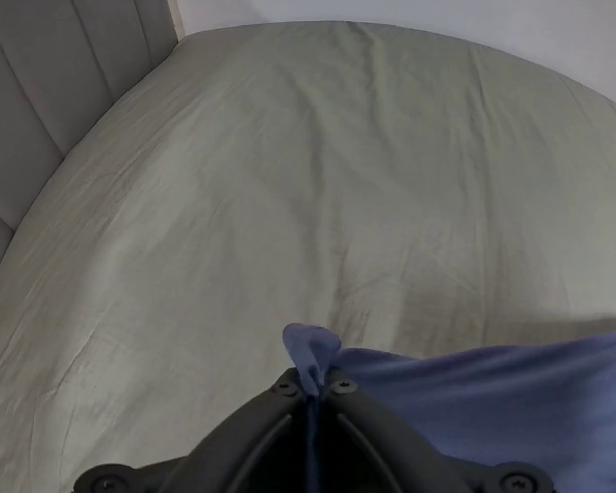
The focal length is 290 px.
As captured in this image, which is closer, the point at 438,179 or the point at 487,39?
the point at 438,179

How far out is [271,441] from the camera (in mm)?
66

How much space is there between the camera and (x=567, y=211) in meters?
0.247

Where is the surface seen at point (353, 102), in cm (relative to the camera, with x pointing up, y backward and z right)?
(18.8, -34.5, 5.8)

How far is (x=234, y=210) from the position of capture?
25.8 centimetres

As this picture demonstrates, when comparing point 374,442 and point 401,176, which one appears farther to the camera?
point 401,176

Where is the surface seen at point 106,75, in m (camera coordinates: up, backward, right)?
(0.314, -0.387, -0.369)

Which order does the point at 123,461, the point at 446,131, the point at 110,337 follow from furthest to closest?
the point at 446,131 → the point at 110,337 → the point at 123,461

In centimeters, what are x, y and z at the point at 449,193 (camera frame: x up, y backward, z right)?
(5.2, -25.9, 13.8)

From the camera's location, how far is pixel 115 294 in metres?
0.218

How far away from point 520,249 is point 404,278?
12.5 cm

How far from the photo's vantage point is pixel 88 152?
34.1cm

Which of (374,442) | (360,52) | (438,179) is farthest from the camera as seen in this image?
(360,52)

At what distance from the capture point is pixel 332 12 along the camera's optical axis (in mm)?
553

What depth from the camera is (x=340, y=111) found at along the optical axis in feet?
1.092

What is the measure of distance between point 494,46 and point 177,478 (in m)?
0.892

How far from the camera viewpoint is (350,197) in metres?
0.260

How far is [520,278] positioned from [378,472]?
23.1 cm

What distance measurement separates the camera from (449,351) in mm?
184

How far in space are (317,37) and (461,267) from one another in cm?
52.7

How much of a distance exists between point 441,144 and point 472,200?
8.5 cm

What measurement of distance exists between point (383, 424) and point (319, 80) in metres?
0.429

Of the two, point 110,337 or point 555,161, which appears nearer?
point 110,337
